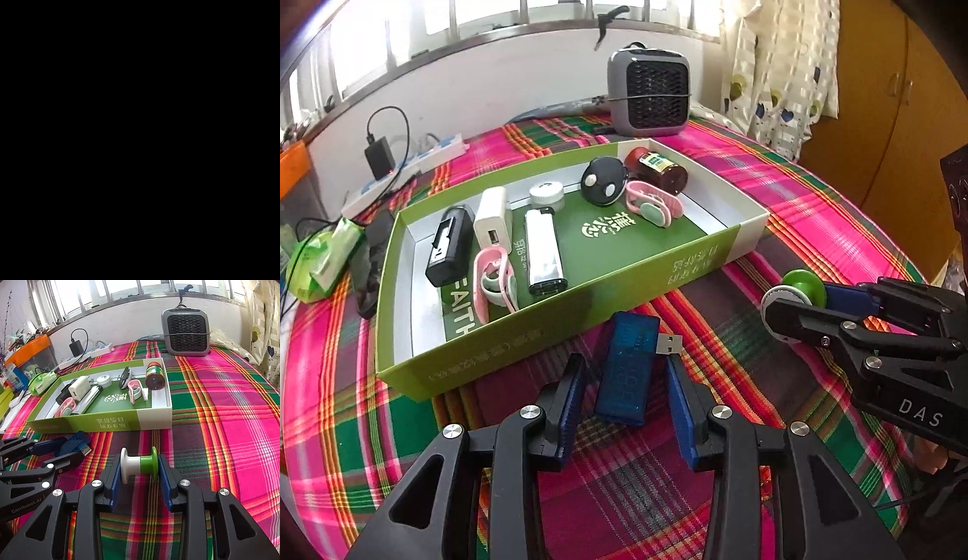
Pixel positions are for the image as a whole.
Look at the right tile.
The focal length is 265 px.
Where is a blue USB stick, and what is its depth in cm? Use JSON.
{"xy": [628, 370], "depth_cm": 11.3}
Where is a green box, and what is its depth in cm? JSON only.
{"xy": [555, 327], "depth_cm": 11.7}
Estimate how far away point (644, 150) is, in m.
0.220
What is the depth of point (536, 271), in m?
0.144
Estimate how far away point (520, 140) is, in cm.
33.9
